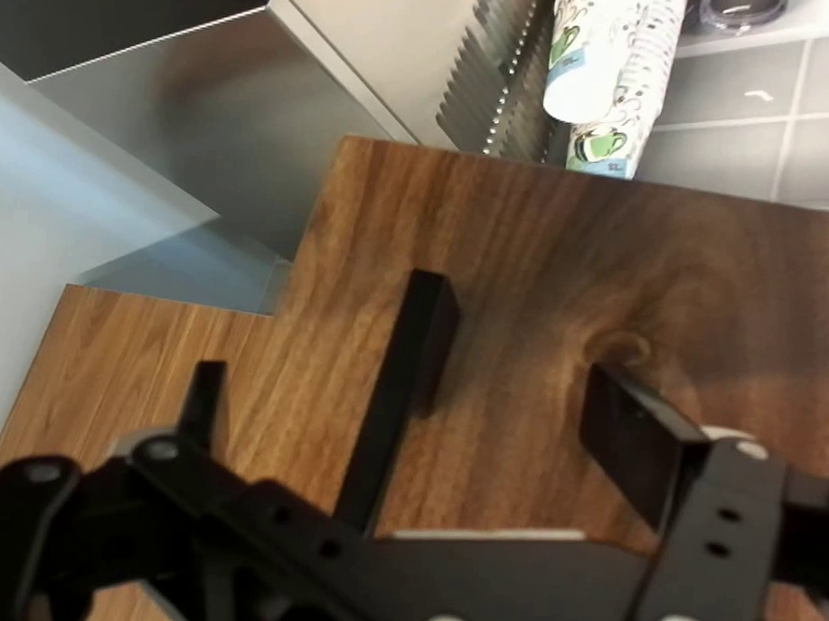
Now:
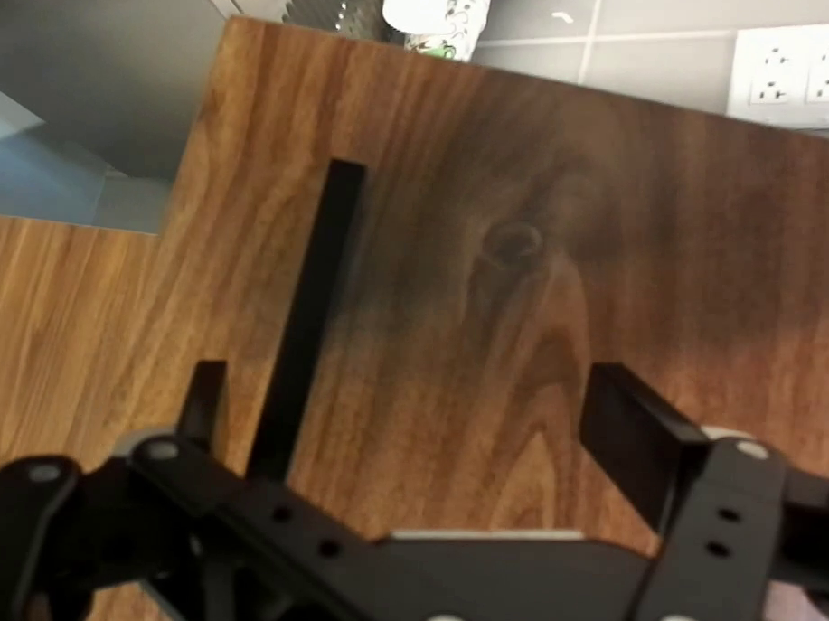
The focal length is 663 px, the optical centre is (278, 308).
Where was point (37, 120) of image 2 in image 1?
[214, 215]
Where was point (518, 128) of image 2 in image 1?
[625, 234]
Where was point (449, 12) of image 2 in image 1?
[618, 99]
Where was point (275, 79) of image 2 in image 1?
[380, 191]
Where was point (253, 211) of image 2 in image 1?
[353, 312]
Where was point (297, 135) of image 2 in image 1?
[398, 242]
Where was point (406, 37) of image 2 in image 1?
[572, 127]
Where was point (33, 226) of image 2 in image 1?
[201, 311]
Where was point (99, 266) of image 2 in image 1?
[254, 350]
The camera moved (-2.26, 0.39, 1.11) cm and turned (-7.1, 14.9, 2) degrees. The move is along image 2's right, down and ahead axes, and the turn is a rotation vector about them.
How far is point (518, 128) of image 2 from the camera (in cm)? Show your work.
Match in image 1: (625, 234)
Lens distortion: small
With the camera's turn undone = (625, 234) rotated by (7.1, -14.9, -2) degrees = (429, 151)
Disparity in x = 429 - 518 = -89 px
Pixels from centre = 429 - 278 = 151 px
Depth = (focal length * move right - pixels from centre * move ahead) / disparity = (663 * (-2.26) - 151 * 1.11) / (-89) = (-1498.38 - 167.61) / (-89) = -1665.99 / (-89) = 18.7 cm
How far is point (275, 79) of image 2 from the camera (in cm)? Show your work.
Match in image 1: (380, 191)
Lens distortion: small
With the camera's turn undone = (380, 191) rotated by (7.1, -14.9, -2) degrees = (201, 104)
Disparity in x = 201 - 275 = -74 px
Pixels from centre = 201 - 278 = -77 px
Depth = (focal length * move right - pixels from centre * move ahead) / disparity = (663 * (-2.26) - (-77) * 1.11) / (-74) = (-1498.38 - (-85.47)) / (-74) = -1412.91 / (-74) = 19.1 cm
